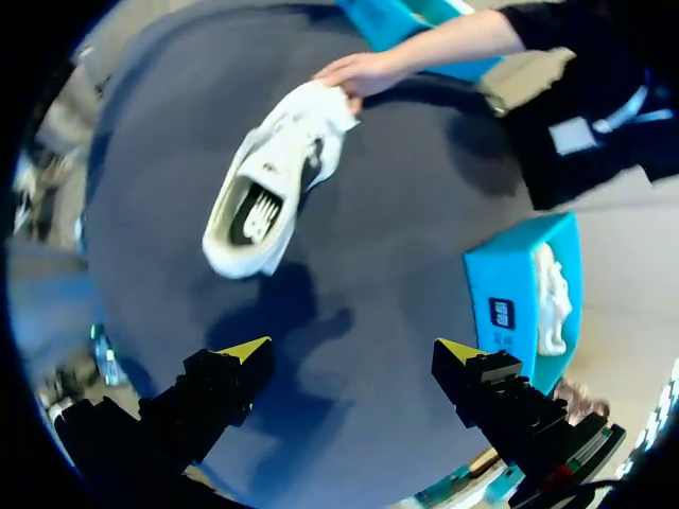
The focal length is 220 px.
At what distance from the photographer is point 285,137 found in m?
0.193

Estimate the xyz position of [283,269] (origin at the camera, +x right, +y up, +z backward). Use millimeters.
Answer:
(-90, -12, -276)

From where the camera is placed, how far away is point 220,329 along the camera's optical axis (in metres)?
0.249

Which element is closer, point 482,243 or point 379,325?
point 379,325

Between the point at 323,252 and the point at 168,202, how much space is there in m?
0.240

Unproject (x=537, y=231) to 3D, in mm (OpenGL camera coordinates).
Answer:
(321, 51, -293)

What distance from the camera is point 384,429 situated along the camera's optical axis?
0.322m

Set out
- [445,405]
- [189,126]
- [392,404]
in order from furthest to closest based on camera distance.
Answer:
1. [445,405]
2. [392,404]
3. [189,126]

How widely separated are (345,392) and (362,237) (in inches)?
9.34

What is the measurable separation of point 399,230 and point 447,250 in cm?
9.7

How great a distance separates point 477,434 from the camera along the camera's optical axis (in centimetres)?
41.2

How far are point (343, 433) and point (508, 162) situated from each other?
2.274ft

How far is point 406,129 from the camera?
334mm

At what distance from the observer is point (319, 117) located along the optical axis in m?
0.213

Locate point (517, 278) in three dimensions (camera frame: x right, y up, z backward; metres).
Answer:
(0.236, -0.026, -0.261)

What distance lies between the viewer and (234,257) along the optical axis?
0.176 m

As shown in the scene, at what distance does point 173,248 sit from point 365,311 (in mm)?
285

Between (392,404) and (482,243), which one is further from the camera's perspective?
(482,243)

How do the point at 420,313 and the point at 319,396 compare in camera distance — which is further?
the point at 420,313

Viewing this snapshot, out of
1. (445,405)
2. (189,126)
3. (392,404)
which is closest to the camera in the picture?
(189,126)

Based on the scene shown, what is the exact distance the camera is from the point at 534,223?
0.370 metres

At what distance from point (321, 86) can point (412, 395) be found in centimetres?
48.8

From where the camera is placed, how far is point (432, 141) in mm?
350
